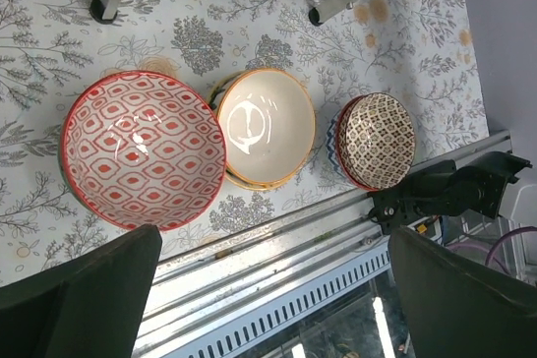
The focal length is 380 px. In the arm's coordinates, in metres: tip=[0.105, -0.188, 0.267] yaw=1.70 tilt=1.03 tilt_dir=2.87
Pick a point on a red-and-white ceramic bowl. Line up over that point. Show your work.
Red-and-white ceramic bowl: at (144, 145)
Where the gripper would land: (150, 214)
Error right in the image ≈ 0.000 m
Error up in the image ≈ 0.059 m
Image right, in the arm's axes = (cos(yaw), sin(yaw)) = (cos(1.70), sin(1.70)) = (-0.129, 0.992)
Image up, in the arm's axes = (-sin(yaw), cos(yaw)) = (-0.992, -0.129)
Move = error right × image right + error up × image up = 0.000 × (-0.129, 0.992) + 0.059 × (-0.992, -0.129) = (-0.059, -0.008) m
New position = tip + move = (0.105, -0.188) + (-0.059, -0.008) = (0.046, -0.196) m
Distance to move = √((-0.059)² + (-0.008)²) = 0.060 m
Lined up before the move (within 0.02 m)? 0.060 ≥ 0.02, so no
